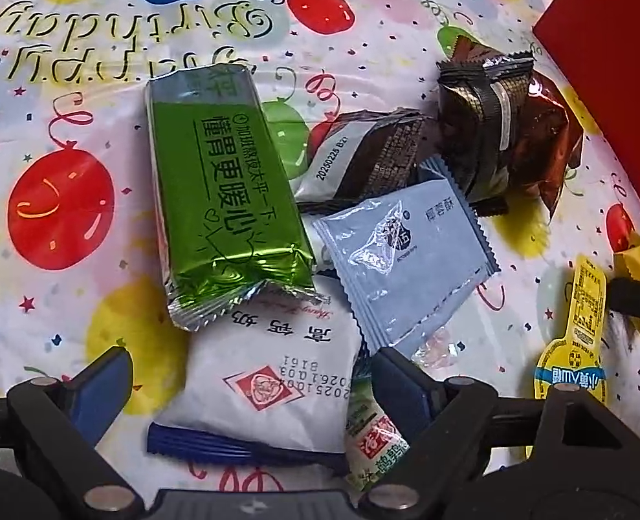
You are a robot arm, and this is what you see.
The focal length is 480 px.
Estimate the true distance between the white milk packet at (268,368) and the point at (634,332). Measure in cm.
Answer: 22.1 cm
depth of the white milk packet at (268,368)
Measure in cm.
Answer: 14.9 cm
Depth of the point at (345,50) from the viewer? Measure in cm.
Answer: 24.9 cm
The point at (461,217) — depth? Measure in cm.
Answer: 19.5 cm
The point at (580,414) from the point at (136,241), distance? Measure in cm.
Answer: 15.5 cm
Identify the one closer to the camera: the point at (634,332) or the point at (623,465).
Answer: The point at (623,465)
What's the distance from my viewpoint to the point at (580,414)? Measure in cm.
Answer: 8.8 cm
